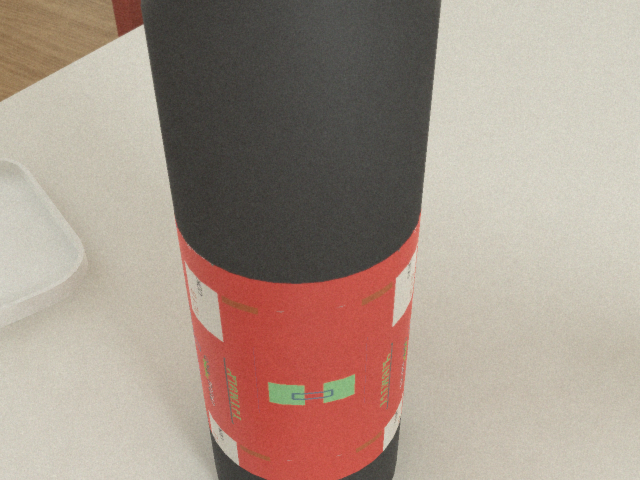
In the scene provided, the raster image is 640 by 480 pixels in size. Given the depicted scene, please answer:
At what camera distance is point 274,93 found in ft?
0.689

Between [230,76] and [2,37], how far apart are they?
2.506m

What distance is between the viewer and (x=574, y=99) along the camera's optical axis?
2.071ft

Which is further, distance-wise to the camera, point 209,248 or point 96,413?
point 96,413

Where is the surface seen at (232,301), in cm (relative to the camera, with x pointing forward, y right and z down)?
(26.8, -2.9, 2.1)

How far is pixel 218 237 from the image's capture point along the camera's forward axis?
252 mm

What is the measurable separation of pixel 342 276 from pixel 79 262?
0.264 m

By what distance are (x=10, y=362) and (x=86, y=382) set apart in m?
0.046

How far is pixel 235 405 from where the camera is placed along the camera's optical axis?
1.013 ft

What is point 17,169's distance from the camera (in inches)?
21.79

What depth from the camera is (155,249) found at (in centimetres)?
50.1

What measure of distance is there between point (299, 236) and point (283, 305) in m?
0.030

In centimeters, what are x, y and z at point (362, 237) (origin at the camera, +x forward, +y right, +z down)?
(25.0, 1.3, -0.1)

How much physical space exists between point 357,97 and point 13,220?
1.210ft

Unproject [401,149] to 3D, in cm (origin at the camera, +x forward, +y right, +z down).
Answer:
(23.9, 2.4, -2.7)

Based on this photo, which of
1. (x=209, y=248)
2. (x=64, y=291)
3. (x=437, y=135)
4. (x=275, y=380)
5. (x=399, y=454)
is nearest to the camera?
(x=209, y=248)

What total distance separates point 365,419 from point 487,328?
15.6 centimetres

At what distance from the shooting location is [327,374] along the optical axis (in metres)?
0.286

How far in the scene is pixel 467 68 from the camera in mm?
669

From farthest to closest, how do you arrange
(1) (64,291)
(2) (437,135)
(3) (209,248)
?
(2) (437,135), (1) (64,291), (3) (209,248)

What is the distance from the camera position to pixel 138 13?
2132 millimetres

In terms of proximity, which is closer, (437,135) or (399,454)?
(399,454)

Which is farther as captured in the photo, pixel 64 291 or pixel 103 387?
pixel 64 291
